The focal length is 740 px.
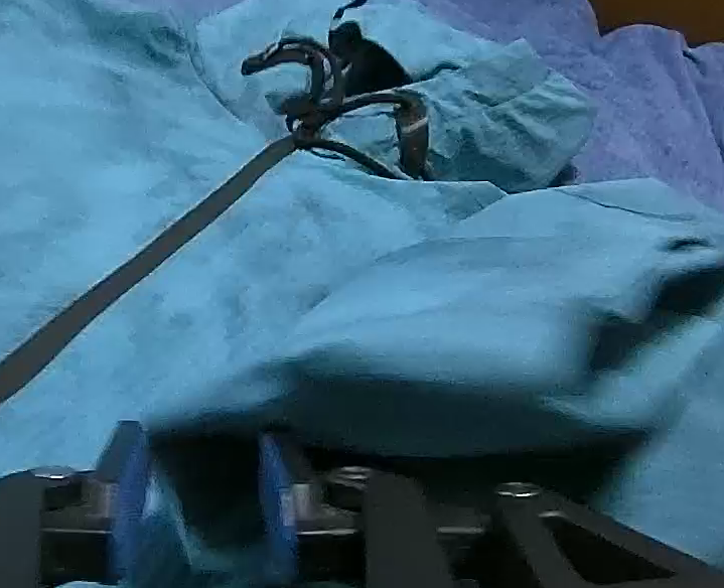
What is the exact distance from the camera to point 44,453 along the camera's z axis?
28.2 cm

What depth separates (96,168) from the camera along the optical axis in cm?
45.4

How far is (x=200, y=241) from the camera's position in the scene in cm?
43.9

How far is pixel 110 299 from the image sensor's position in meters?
0.366

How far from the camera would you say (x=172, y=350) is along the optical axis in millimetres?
356

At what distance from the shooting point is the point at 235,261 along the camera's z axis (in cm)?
43.5

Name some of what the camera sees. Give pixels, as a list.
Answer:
- sleeve cloth [503,355]
